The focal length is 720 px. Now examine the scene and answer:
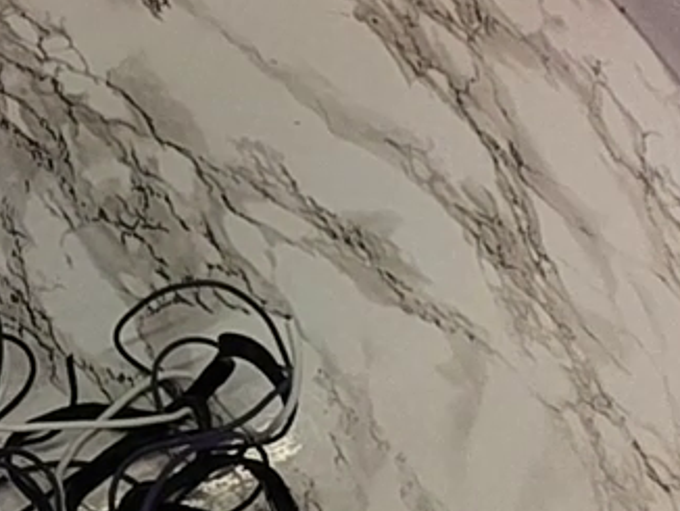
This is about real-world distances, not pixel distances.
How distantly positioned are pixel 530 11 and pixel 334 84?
0.546ft

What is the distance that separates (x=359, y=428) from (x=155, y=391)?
0.073m

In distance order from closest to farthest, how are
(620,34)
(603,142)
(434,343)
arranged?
(434,343) < (603,142) < (620,34)

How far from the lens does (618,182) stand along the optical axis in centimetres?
36.6

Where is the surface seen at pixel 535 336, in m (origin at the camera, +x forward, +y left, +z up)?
(0.296, -0.083, -0.033)

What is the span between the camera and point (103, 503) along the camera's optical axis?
20.1cm

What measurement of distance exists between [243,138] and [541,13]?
231mm

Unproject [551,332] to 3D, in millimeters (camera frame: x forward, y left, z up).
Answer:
(300, -91, -32)

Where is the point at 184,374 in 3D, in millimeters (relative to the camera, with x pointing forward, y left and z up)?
(230, 50, -39)

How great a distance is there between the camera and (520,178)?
33.6 centimetres

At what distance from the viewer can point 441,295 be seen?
286 mm

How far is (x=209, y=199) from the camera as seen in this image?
265 mm

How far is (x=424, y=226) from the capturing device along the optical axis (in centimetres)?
29.8

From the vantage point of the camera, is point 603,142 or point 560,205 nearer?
point 560,205

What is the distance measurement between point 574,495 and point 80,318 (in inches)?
7.90

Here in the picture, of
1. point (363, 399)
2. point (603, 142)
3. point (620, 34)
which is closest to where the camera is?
point (363, 399)

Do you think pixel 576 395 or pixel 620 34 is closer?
pixel 576 395

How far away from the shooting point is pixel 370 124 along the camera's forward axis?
31.4cm

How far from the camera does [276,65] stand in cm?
31.0

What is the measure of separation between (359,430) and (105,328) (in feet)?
0.308

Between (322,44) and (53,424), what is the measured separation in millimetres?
210

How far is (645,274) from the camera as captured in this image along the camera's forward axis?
1.123ft
